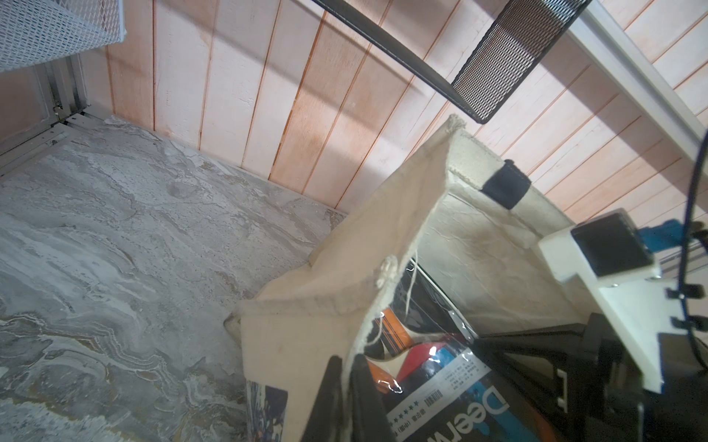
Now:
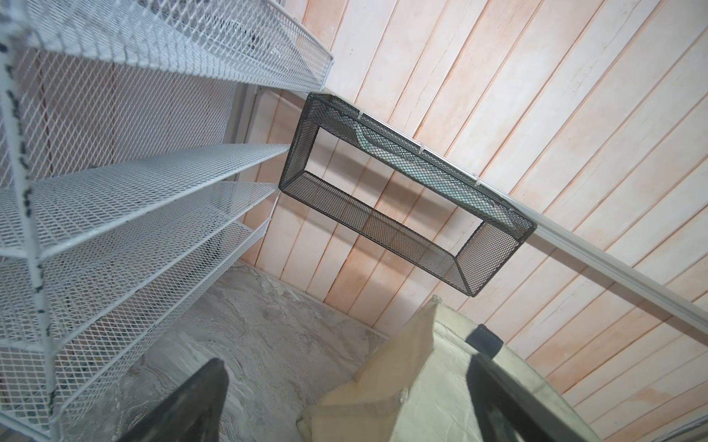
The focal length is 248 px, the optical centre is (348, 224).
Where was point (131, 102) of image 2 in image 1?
out of view
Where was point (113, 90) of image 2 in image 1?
out of view
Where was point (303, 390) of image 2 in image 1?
[240, 281]
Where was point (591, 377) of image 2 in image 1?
hidden
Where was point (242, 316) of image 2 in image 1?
[130, 192]
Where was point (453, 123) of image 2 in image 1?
out of view
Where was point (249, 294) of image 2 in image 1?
[142, 164]
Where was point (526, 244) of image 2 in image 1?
[542, 67]
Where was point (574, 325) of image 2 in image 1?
[565, 185]
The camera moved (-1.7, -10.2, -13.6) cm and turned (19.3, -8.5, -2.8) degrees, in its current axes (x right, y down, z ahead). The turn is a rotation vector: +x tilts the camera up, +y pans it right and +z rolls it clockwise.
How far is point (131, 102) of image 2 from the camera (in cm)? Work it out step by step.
Same point in image 1: out of view, so can't triangulate
Estimated depth: about 26.3 cm
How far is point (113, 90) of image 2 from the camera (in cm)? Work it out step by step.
Same point in image 1: out of view, so can't triangulate
Estimated depth: about 24.3 cm
